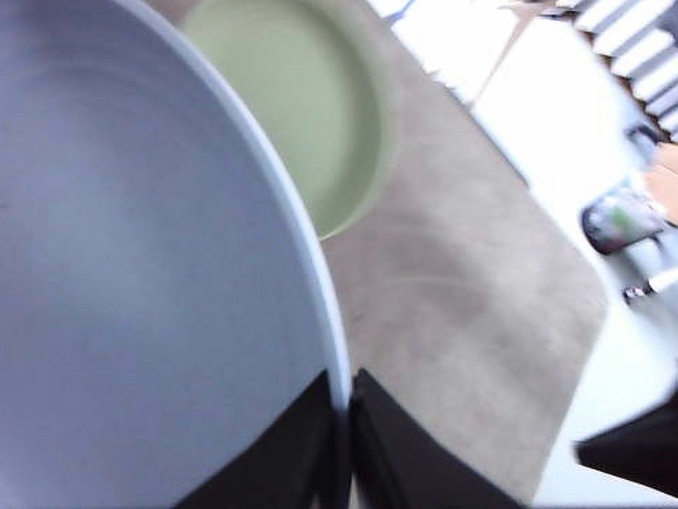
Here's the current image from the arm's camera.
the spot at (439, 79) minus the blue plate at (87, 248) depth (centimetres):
65.0
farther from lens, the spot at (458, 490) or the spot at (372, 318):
spot at (372, 318)
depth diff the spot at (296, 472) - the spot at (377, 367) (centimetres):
-48.4
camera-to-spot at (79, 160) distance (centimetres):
16.6
